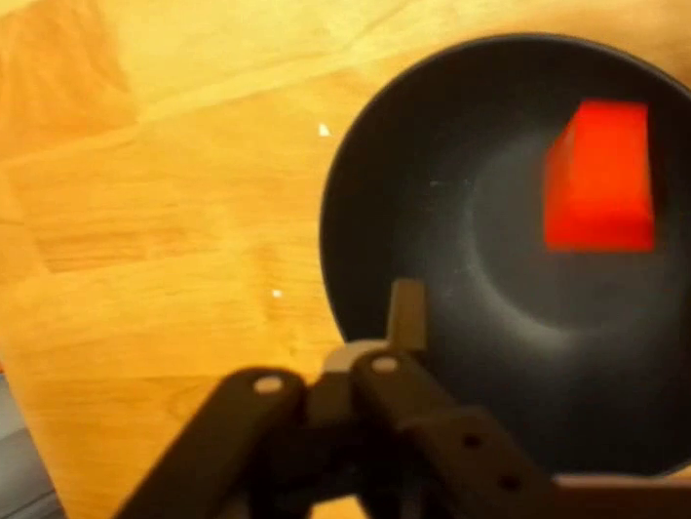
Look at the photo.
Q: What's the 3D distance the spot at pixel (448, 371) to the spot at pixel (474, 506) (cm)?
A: Estimated: 23.6 centimetres.
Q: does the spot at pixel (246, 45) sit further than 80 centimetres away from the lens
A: no
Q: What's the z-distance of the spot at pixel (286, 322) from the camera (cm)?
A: I'd say 40.4 centimetres.
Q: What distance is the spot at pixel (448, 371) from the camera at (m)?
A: Roughly 0.315 metres from the viewpoint.
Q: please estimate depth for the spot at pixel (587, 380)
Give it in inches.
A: It's 11.7 inches away.
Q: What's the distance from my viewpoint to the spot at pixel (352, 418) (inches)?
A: It's 4.6 inches away.
